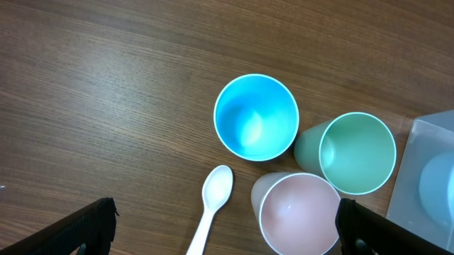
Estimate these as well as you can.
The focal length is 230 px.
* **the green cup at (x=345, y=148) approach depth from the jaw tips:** 16 cm.
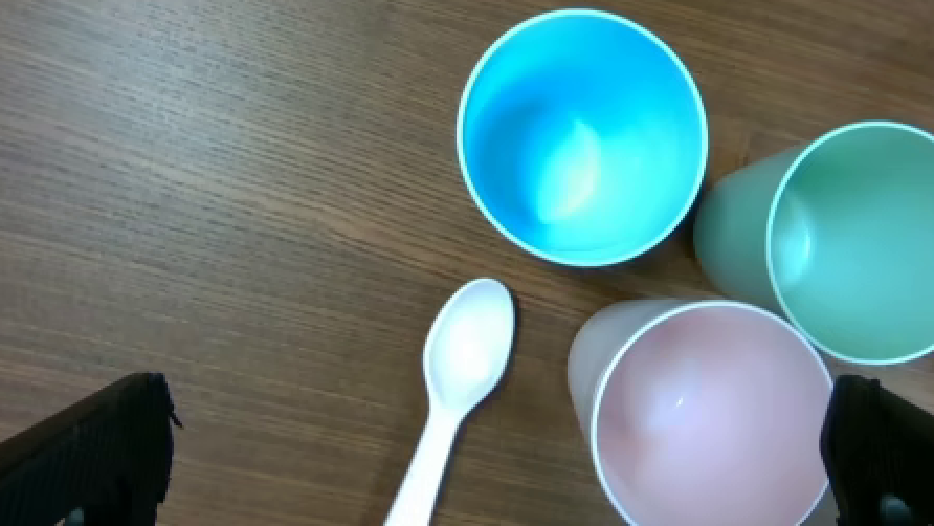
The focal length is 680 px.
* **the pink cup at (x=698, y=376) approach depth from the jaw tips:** 12 cm.
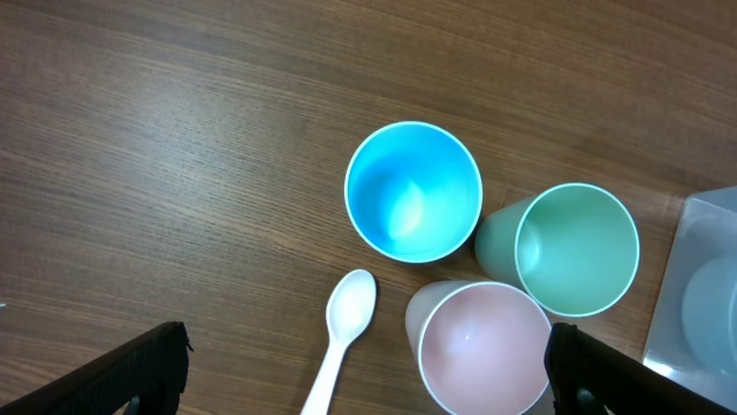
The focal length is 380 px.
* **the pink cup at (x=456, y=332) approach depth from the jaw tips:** 13 cm.
